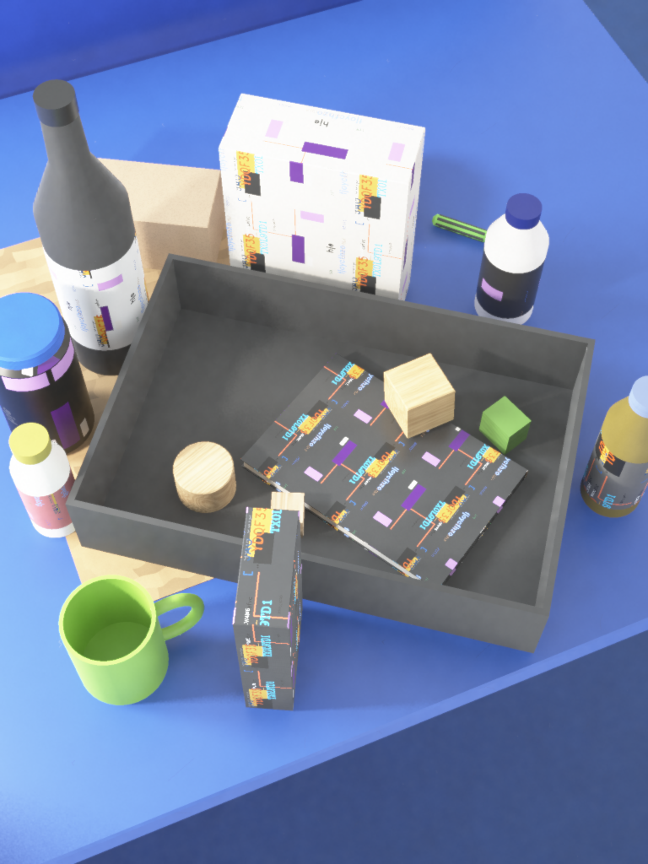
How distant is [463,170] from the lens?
1230mm

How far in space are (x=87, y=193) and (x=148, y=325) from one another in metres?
0.154

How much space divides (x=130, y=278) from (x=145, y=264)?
6.13 inches

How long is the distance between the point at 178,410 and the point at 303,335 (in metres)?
0.137

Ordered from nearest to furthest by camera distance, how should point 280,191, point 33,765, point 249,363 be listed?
point 33,765 → point 280,191 → point 249,363

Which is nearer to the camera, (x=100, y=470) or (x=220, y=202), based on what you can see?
(x=100, y=470)

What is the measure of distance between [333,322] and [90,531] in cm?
29.0

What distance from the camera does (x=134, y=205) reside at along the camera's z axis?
1112 mm

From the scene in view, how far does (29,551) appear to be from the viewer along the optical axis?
1.007 meters

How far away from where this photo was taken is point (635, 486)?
3.213 ft

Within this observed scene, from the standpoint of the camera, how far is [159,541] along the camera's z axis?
0.959 m

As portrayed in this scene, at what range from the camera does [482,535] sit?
3.319 ft

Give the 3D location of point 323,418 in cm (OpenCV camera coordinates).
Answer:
(0.0, -1.1, 105.6)

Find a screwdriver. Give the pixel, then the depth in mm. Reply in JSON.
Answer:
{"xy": [460, 228], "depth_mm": 1177}

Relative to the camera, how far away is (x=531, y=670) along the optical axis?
964 mm

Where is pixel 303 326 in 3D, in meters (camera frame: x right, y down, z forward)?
(-0.019, -0.097, 1.108)

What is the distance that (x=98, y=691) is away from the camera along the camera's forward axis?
919mm

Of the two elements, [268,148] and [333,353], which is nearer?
[268,148]
